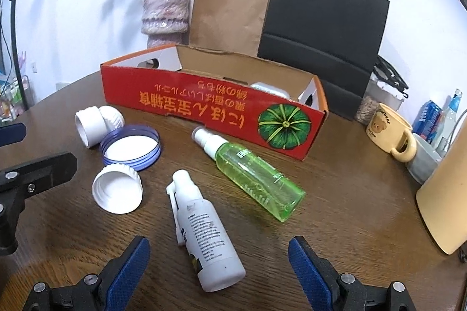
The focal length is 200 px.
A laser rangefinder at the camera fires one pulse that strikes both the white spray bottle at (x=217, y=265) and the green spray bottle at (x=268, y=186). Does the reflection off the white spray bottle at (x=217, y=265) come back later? no
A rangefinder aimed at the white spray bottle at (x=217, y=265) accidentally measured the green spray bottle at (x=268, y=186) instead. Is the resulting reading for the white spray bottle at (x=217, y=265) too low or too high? too high
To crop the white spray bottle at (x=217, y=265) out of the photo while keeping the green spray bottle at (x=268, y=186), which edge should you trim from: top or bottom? bottom
